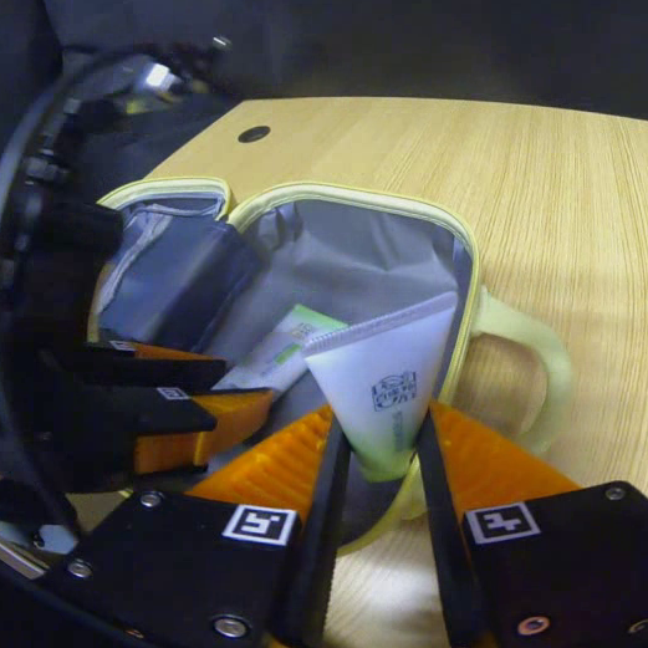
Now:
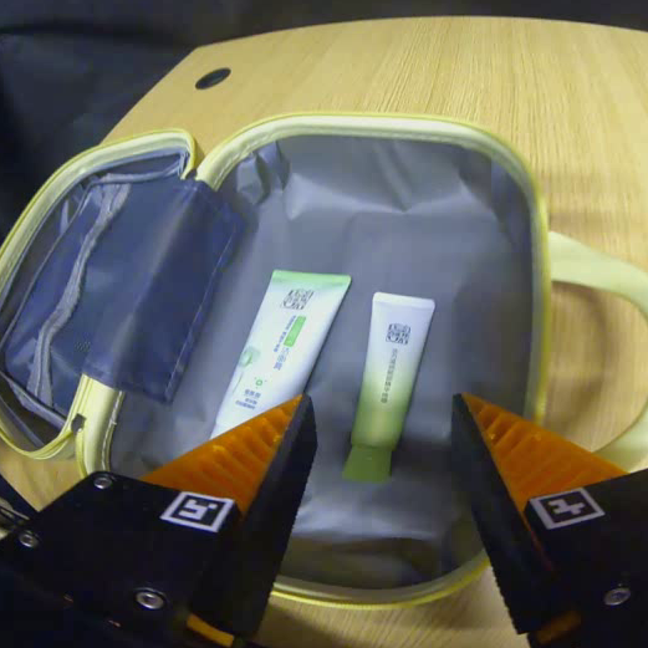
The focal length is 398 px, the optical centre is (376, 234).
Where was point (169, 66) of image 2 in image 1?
[218, 114]
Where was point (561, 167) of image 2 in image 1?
[526, 248]
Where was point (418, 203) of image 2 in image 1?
[398, 265]
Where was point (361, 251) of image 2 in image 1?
[346, 297]
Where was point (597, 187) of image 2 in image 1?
[554, 267]
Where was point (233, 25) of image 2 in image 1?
[278, 86]
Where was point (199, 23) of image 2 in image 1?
[249, 79]
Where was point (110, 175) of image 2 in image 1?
[155, 205]
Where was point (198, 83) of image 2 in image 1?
[241, 136]
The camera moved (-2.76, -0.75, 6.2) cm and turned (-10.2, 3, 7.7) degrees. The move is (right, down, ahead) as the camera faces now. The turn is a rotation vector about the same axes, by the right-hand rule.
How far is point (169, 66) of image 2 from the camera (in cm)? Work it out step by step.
Same point in image 1: (218, 114)
Lens distortion: too large to triangulate
Depth by eye ≈ 58.4 cm
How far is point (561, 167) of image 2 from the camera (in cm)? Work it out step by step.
Same point in image 1: (526, 248)
Lens distortion: too large to triangulate
Depth by eye ≈ 28.9 cm
